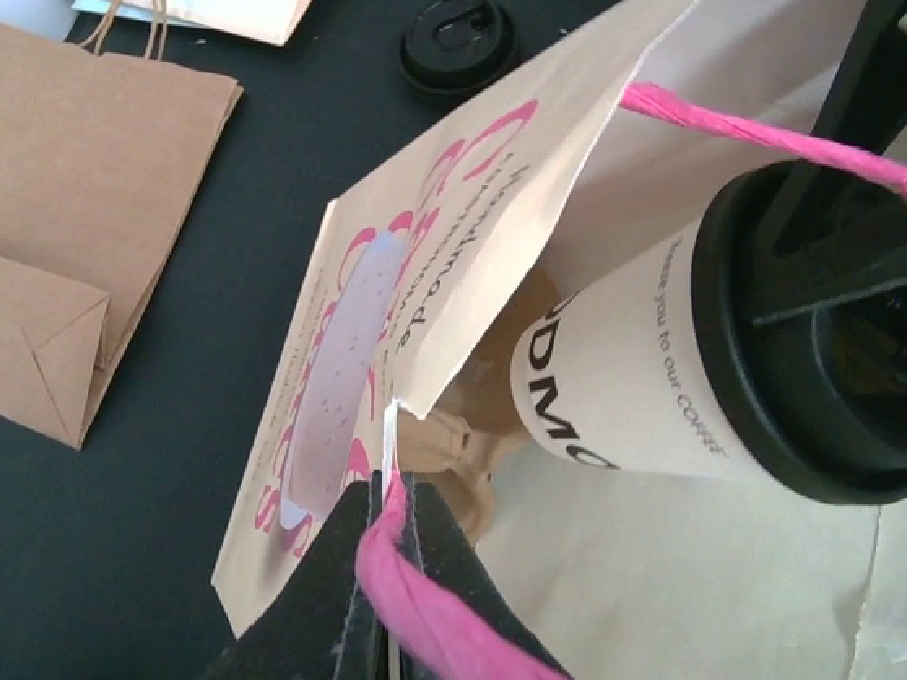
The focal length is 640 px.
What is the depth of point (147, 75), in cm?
52.6
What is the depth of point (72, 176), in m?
0.516
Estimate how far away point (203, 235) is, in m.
0.486
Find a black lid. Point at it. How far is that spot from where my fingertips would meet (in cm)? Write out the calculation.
Where the fingertips would meet: at (393, 514), depth ≈ 9.6 cm
Black lid: at (460, 44), depth ≈ 44.4 cm
Ahead = object depth - fingertip depth = 44.4 - 9.6 = 34.8 cm
Right of the fingertips ≈ 4.9 cm
Down from the fingertips ≈ -20.7 cm
Distance = √(ahead² + right² + down²) = √(34.8² + 4.9² + (-20.7)²) = 40.8 cm
